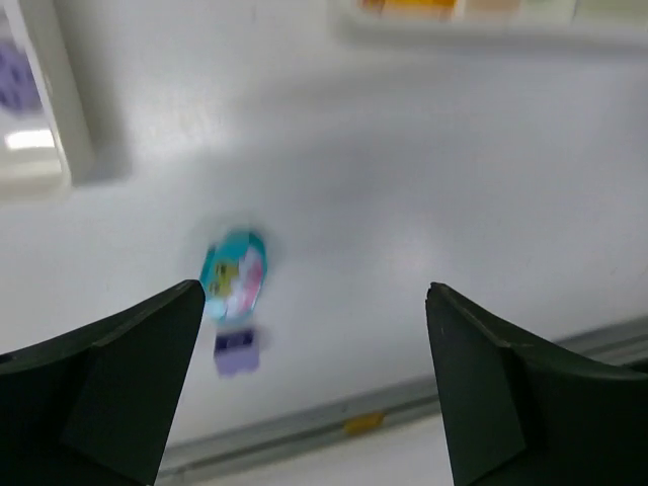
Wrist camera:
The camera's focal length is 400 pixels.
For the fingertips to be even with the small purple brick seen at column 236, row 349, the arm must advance four centimetres.
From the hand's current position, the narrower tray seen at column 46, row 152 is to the left.
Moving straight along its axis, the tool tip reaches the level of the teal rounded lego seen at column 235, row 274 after eight centimetres.
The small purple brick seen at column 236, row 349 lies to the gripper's left.
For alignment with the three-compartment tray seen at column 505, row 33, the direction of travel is right.
